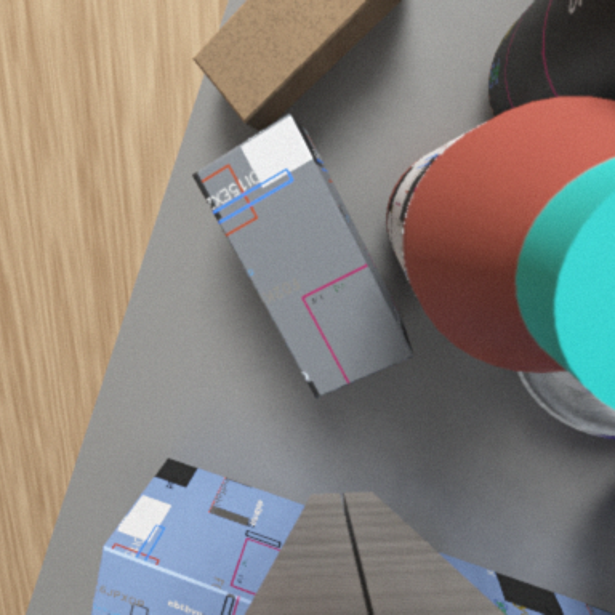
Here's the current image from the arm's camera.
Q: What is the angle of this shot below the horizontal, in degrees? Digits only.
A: 74
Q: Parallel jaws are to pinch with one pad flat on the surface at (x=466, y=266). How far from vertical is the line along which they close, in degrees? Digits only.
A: 65
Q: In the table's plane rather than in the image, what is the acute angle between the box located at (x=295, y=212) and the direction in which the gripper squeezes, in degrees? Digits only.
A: 63
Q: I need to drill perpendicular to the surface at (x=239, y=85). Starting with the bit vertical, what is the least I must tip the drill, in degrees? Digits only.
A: 0
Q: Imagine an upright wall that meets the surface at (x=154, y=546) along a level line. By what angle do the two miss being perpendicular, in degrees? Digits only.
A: 90
